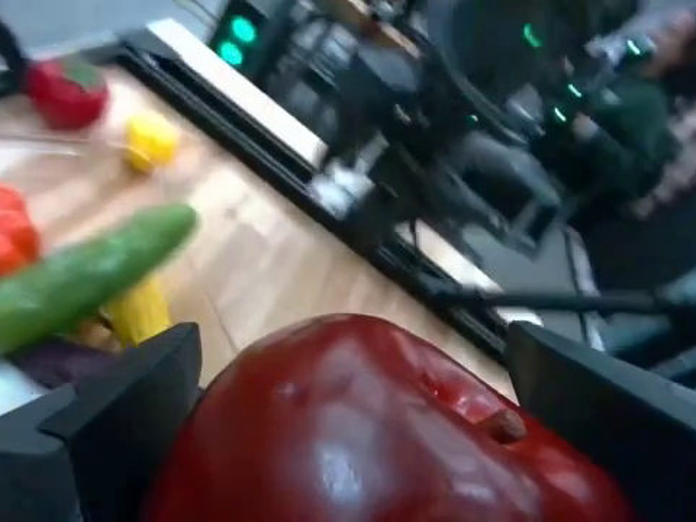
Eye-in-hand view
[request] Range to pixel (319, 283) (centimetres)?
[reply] Pixel (319, 283) sits about 53.4 cm away.
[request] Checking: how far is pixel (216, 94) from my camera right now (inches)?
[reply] Roughly 23.9 in from the viewpoint.
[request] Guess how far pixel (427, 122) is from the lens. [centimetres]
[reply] About 35.9 cm from the camera.
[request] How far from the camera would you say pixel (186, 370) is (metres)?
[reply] 0.095 m, roughly.
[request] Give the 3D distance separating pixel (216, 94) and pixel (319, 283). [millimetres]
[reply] Around 291 mm.
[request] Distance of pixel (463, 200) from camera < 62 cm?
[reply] yes
